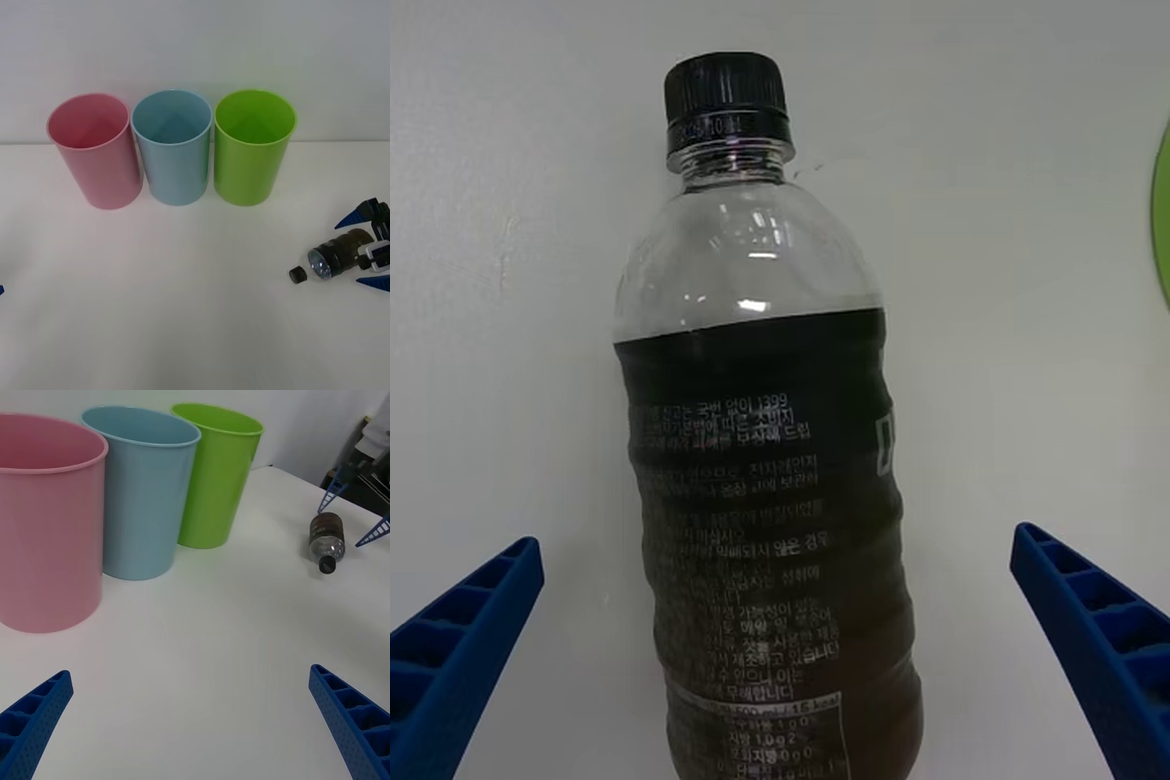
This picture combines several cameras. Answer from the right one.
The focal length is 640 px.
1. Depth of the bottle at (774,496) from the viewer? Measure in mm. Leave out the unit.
138
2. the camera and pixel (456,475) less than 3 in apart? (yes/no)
No.
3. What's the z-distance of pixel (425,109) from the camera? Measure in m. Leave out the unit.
0.161
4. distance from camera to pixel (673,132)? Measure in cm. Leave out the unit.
15.1
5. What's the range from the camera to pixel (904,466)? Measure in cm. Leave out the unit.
22.7
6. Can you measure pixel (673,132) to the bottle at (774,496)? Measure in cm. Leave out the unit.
8.9
